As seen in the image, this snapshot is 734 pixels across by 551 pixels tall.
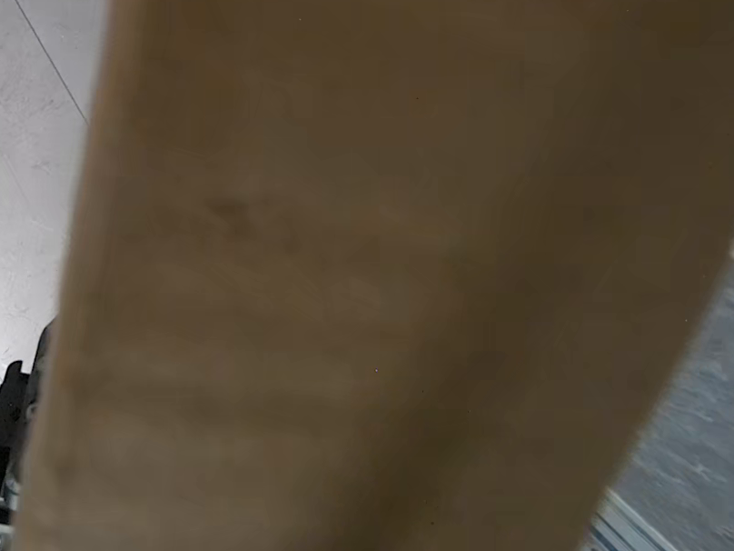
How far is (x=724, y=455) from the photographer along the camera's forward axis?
0.28 meters

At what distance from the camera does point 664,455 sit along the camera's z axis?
1.039 ft

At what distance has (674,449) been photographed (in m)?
0.31

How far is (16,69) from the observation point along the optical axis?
0.57 meters

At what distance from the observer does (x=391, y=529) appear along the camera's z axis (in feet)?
0.25

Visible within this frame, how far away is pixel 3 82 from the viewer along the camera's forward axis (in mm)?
564

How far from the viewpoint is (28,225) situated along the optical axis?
2.075 ft

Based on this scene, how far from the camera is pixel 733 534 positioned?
1.009ft

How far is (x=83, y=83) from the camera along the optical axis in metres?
0.60
